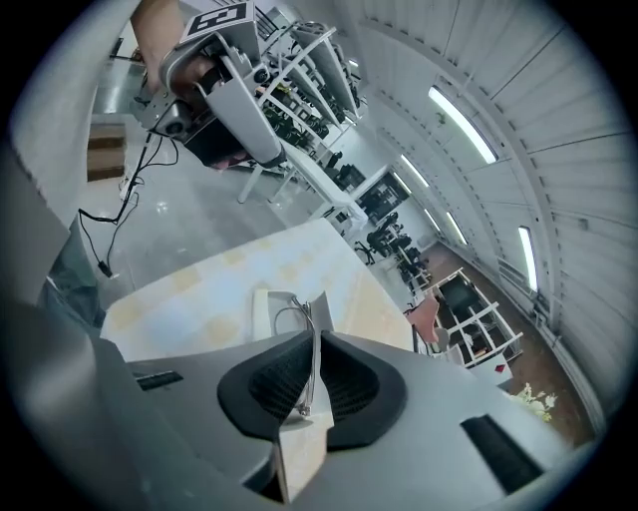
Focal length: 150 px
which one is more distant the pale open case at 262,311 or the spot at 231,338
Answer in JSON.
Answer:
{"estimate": "pale open case at 262,311"}
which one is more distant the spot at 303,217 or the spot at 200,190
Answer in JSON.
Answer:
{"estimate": "spot at 303,217"}
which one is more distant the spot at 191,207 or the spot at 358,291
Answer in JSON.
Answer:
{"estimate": "spot at 191,207"}
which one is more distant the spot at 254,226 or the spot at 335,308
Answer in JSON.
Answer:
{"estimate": "spot at 254,226"}
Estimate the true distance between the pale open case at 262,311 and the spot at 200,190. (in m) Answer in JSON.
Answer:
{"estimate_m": 1.646}
